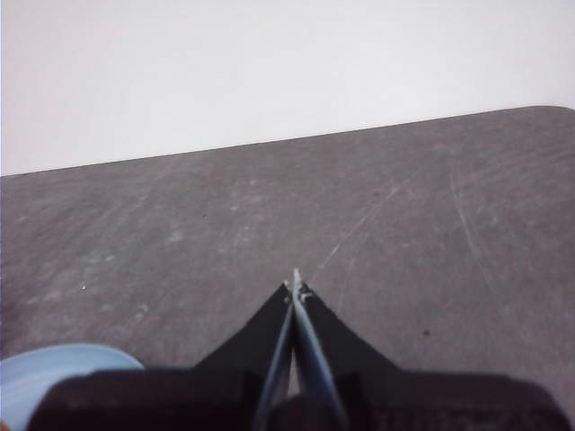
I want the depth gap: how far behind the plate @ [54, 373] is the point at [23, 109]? Estimated 18.2 inches.
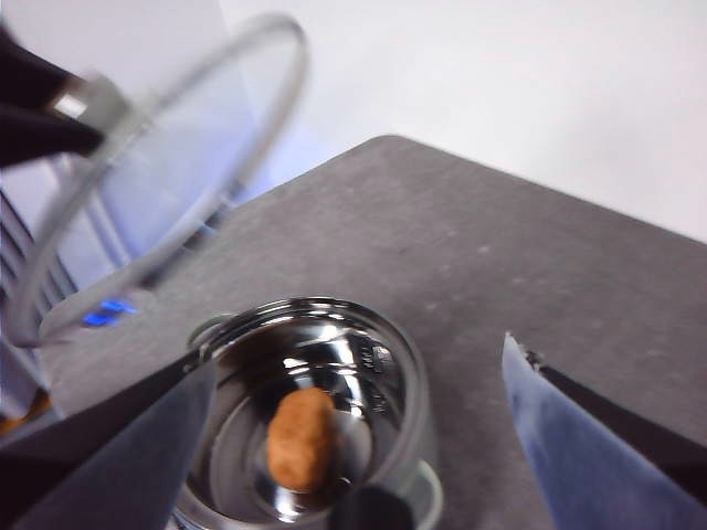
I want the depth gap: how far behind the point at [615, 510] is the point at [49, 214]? Estimated 7.3 inches.
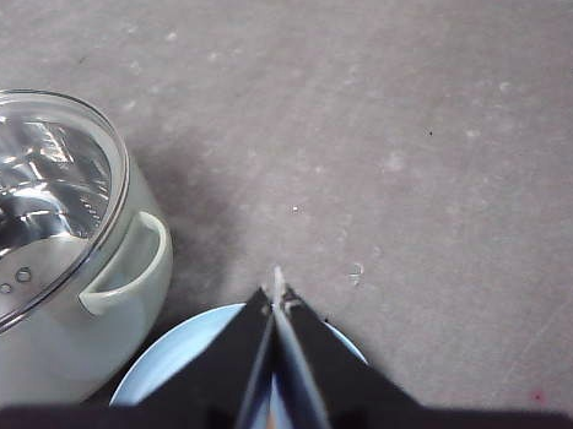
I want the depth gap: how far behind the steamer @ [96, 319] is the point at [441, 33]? Estimated 12.2 inches.
